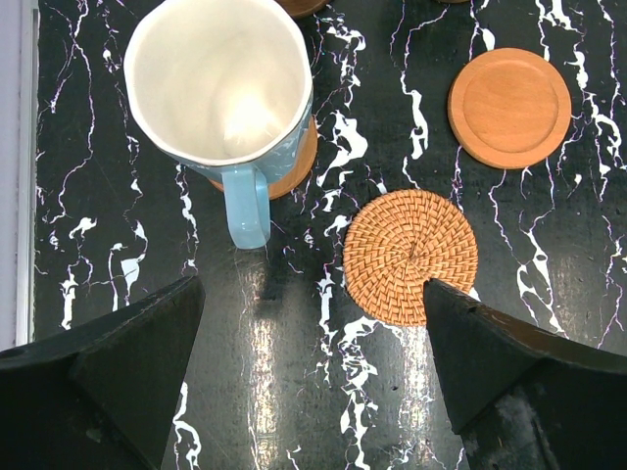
If horizontal pixel positions are counted from the image's right edge, is the light blue cup's value larger or smaller than the gripper's?
(A) smaller (B) larger
Answer: (B) larger
If the image is split into two equal columns numbered 0 and 1 from the left, which holds the light blue cup, column 0 or column 1?
(A) column 0 (B) column 1
Answer: (A) column 0
